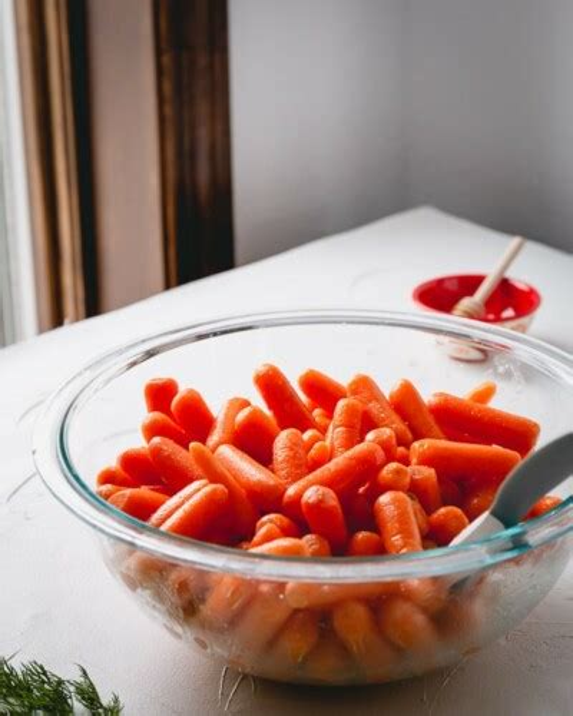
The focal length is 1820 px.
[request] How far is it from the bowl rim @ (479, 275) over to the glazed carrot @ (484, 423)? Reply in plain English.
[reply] I get 0.32 m.
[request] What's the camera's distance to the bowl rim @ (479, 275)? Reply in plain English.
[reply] Looks like 1.17 m.
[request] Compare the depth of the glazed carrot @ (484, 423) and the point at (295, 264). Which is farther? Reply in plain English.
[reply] I think the point at (295, 264).
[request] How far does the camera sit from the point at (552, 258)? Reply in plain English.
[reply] It's 1.25 m away.
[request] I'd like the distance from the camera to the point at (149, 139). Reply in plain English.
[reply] It's about 1.32 m away.
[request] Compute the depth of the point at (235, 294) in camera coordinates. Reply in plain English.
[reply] That's 1.18 m.
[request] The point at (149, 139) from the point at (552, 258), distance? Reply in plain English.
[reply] Looks like 0.30 m.
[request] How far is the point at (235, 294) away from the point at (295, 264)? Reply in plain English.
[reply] It comes to 0.07 m.
